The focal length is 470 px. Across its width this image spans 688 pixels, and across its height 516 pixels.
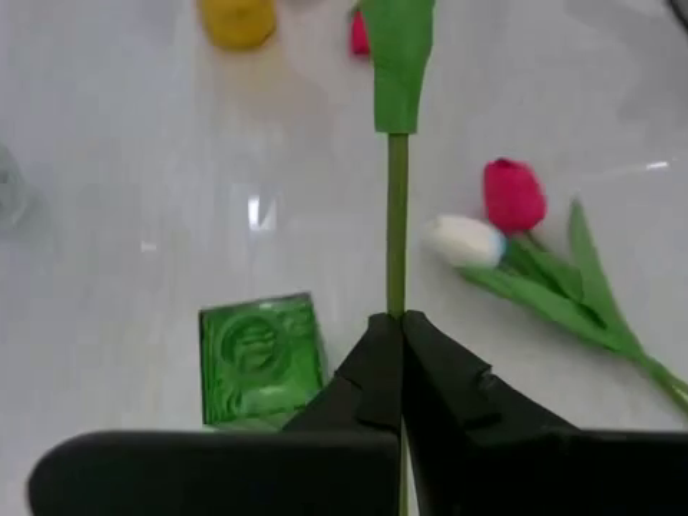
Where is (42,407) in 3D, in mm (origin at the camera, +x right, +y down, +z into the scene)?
(-171, 85, 264)

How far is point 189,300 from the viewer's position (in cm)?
29.0

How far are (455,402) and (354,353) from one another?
2.3cm

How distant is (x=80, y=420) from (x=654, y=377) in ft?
1.065

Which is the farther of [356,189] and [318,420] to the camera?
[356,189]

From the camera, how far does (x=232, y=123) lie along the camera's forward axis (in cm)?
35.1

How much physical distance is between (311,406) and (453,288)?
234 mm

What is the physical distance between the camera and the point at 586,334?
0.826 feet

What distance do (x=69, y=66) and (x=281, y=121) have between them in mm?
190

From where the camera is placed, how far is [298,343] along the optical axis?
200mm

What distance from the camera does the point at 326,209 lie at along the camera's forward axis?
315 mm

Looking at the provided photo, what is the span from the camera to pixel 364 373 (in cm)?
7.4

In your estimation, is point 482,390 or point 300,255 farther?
point 300,255

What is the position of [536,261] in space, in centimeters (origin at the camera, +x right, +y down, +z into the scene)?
(11.5, 0.2, 27.4)

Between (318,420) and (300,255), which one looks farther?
(300,255)

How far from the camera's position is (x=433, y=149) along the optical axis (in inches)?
13.14

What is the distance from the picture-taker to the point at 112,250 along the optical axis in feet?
1.009
